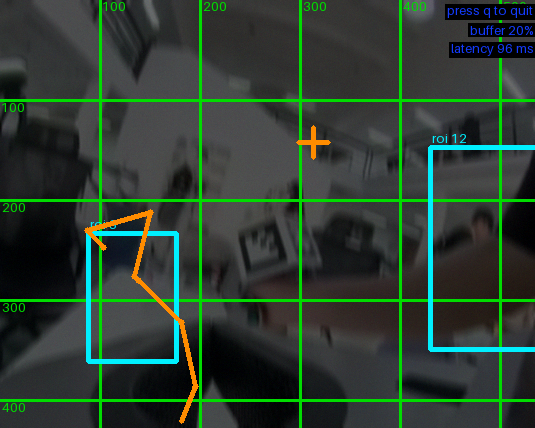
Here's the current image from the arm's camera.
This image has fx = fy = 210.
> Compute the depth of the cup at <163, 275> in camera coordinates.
about 0.31 m
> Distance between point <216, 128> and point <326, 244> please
about 2.79 m
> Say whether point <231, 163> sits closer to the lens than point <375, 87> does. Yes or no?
yes
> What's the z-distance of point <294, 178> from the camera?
about 3.75 m
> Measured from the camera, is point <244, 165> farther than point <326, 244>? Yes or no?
yes
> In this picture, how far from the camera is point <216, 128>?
about 3.27 m
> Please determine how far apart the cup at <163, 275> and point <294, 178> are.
about 3.57 m
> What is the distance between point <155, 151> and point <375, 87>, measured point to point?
about 6.67 m
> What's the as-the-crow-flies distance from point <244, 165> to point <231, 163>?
about 0.23 m
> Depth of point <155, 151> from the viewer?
about 2.99 m
